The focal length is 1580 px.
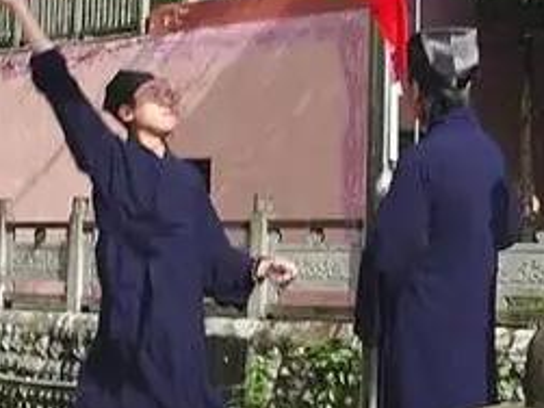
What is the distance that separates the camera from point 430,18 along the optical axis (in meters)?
17.1

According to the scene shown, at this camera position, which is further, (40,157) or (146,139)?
(40,157)

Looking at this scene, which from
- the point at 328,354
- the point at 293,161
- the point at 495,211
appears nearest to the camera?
the point at 495,211

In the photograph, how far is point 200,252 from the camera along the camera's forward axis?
15.8ft

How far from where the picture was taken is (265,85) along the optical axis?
1743 centimetres

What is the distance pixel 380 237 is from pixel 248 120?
13.4m

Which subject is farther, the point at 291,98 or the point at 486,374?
the point at 291,98

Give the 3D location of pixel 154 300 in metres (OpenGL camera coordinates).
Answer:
(-0.34, -0.28, -4.65)

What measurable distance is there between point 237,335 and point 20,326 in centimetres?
355

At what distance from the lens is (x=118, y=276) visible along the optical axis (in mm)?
4675

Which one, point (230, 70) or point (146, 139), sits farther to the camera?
point (230, 70)

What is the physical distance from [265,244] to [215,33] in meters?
4.84

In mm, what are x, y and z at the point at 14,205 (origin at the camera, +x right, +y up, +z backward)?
(-3370, -13, -20854)

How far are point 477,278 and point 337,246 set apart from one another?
9.52m

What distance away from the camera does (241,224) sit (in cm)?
1436

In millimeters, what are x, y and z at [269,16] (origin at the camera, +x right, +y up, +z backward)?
(-23, 2098, -17639)

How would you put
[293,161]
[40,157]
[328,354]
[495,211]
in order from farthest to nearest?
[40,157] → [293,161] → [328,354] → [495,211]

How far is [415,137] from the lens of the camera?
4.63 metres

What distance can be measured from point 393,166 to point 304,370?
8776 millimetres

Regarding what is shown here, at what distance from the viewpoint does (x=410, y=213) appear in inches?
170

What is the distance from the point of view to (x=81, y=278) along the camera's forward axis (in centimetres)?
1630

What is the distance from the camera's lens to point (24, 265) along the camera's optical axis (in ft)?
56.5

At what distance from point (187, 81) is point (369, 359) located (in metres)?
14.0
